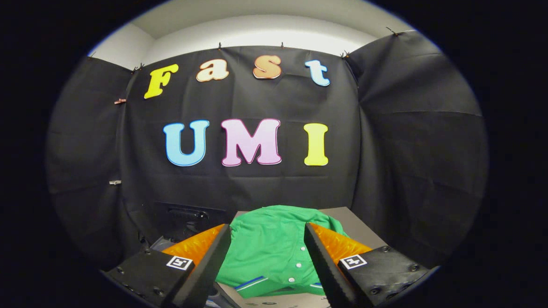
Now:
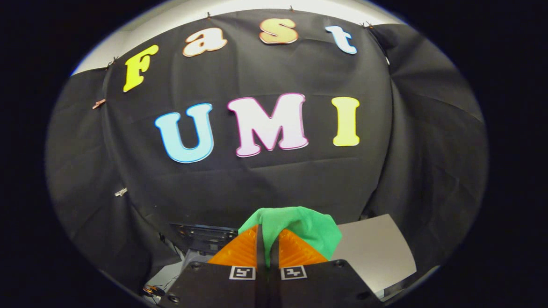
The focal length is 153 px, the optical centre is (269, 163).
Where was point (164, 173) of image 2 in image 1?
[161, 172]
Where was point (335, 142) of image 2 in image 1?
[306, 162]
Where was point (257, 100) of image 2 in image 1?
[243, 122]
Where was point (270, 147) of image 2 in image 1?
[249, 160]
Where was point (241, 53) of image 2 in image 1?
[237, 84]
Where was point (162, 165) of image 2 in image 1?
[160, 165]
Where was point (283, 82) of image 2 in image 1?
[265, 110]
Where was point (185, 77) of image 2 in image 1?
[194, 97]
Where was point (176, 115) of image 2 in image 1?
[181, 126]
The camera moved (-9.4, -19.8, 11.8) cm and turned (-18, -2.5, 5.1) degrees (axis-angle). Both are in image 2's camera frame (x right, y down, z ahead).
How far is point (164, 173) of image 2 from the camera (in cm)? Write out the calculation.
Same point in image 1: (161, 172)
Lens distortion: too large to triangulate
Depth by eye ≈ 73.4 cm
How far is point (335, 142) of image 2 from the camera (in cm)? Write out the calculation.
Same point in image 1: (306, 162)
Lens distortion: too large to triangulate
Depth by eye ≈ 72.3 cm
